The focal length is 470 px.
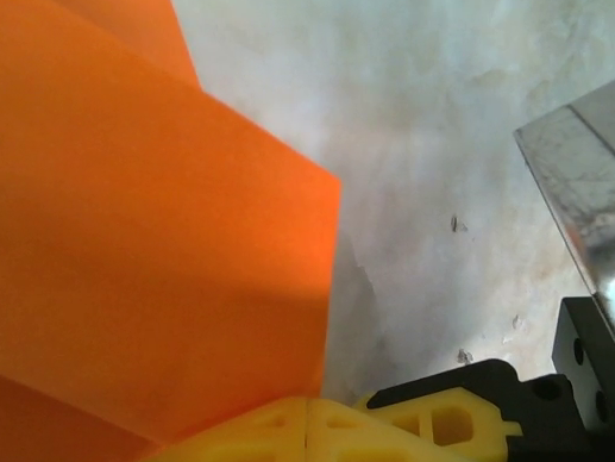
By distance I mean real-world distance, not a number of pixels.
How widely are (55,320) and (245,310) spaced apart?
3.2 centimetres

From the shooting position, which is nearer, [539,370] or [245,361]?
[245,361]

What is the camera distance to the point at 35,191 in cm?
6.5

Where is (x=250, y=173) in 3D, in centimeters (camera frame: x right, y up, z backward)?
(-1.0, 1.0, -8.3)

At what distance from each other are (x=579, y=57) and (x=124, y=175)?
7.80 inches

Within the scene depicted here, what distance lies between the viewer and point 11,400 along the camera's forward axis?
0.069 meters

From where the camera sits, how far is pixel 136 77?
0.233 ft

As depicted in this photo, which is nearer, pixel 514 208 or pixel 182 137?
pixel 182 137

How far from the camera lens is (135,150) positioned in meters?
0.072

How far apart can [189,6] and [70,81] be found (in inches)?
0.99

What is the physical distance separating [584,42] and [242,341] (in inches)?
7.66

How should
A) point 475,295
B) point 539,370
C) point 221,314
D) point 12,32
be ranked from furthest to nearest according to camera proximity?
point 539,370
point 475,295
point 221,314
point 12,32

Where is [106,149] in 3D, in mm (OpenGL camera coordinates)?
(-30, 12, -70)

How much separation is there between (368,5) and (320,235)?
0.054 meters

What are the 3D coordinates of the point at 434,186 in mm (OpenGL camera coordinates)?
(38, 13, -141)

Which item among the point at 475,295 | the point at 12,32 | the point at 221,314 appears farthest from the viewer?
the point at 475,295

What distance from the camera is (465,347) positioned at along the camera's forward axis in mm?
177

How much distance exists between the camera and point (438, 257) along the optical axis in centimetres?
15.0

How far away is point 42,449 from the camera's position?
0.239 ft

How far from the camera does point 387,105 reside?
119 millimetres

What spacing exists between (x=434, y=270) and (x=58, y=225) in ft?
0.374

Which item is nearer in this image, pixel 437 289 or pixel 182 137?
pixel 182 137

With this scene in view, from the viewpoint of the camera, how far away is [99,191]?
70mm
